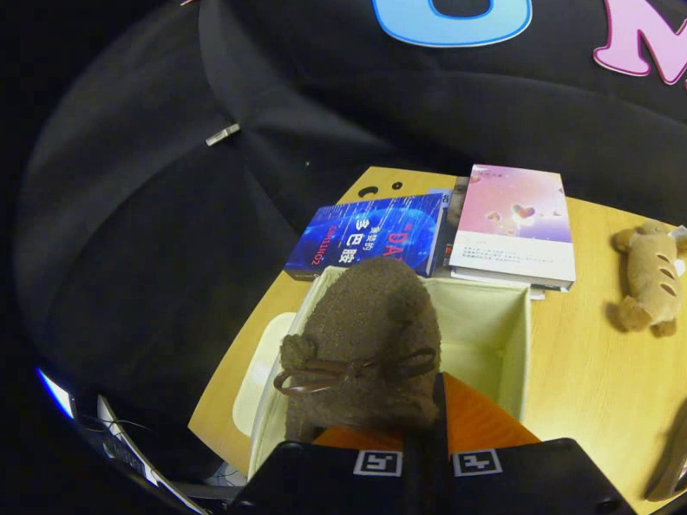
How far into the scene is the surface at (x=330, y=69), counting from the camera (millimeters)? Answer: 540 mm
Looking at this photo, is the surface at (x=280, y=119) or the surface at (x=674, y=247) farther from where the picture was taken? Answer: the surface at (x=280, y=119)
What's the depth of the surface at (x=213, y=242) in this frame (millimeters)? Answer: 827 mm
